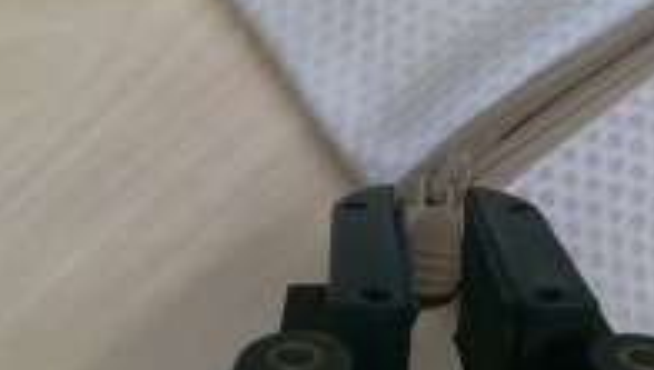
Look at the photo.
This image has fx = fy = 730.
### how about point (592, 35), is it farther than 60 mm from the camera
yes

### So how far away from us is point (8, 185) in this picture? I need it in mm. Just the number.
137

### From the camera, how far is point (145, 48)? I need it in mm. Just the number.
144

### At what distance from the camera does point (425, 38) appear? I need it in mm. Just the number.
144

